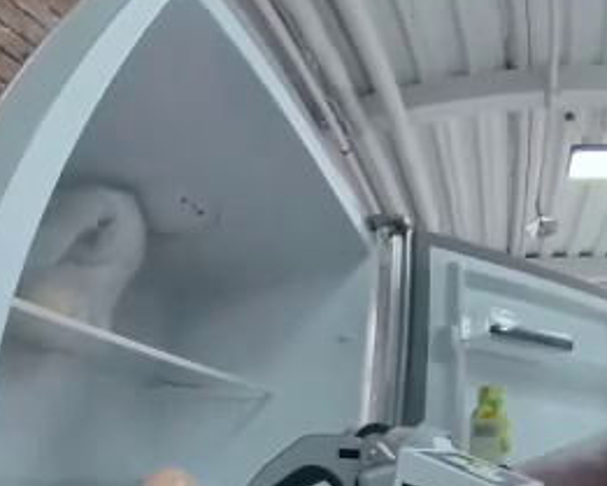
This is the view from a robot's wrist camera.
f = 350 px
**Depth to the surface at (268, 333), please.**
54.9 cm

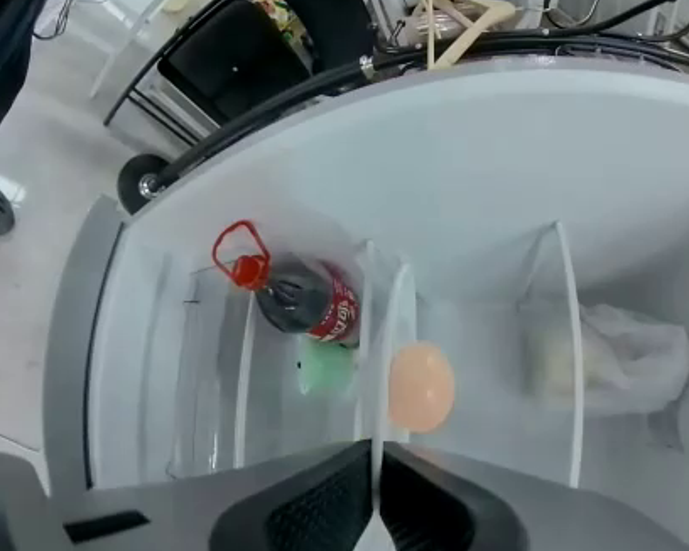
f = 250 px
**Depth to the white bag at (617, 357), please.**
19.2 cm

